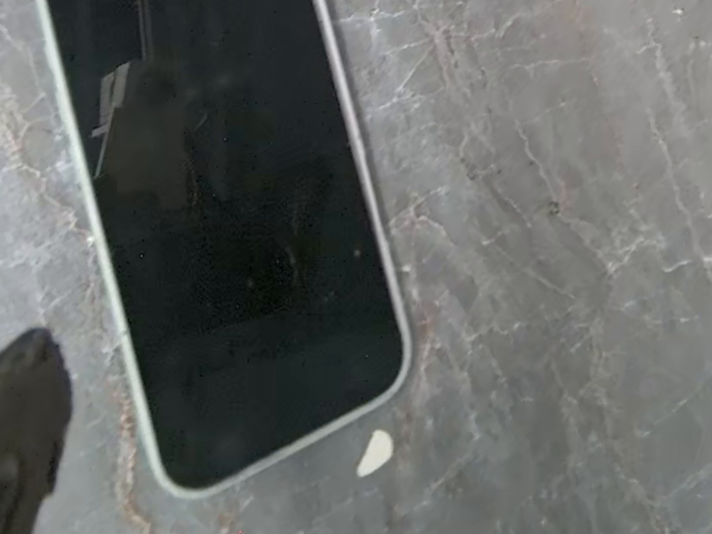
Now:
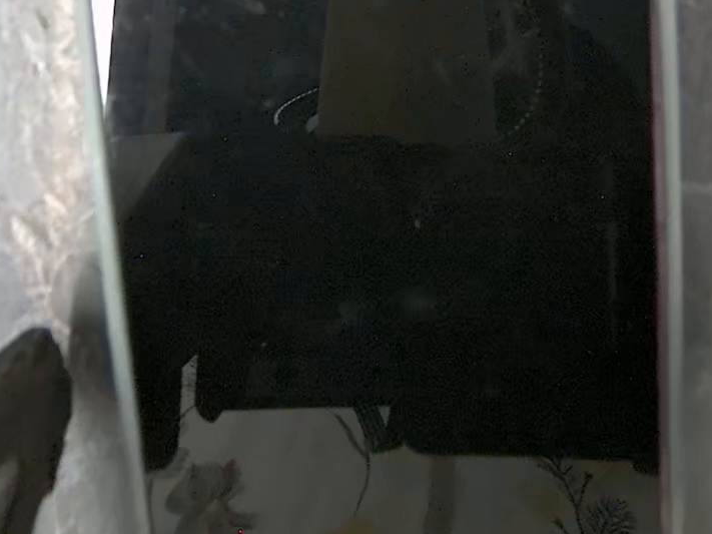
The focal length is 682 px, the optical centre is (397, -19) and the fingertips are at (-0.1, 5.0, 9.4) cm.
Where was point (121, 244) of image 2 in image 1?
[76, 118]
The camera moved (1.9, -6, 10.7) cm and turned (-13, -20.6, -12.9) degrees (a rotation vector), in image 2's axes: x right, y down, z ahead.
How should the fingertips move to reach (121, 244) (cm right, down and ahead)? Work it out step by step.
Same point in image 1: (76, 118)
Lens distortion: small
Corrected for the turn = (76, 118) rotated by (13, 20.6, 12.9) degrees = (340, -85)
Parallax in y = -85 - 244 = -329 px
Pixels from centre = -85 - (-19) = -66 px
Depth = (focal length · move down - pixels from centre · move ahead) / parallax = (682 · (-6) - (-66) · 10.7) / (-329) = (-4092 - (-706.2)) / (-329) = -3385.8 / (-329) = 10.3 cm
Right of the camera ≈ -4.2 cm
Down from the camera ≈ 3.7 cm
Offset = (right, down, depth) - fingertips = (-4.2, 3.7, 10.3) - (-0.1, 5.0, 9.4) = (-4.1, -1.3, 0.9) cm
Would closing now pinch that exact spot? maybe
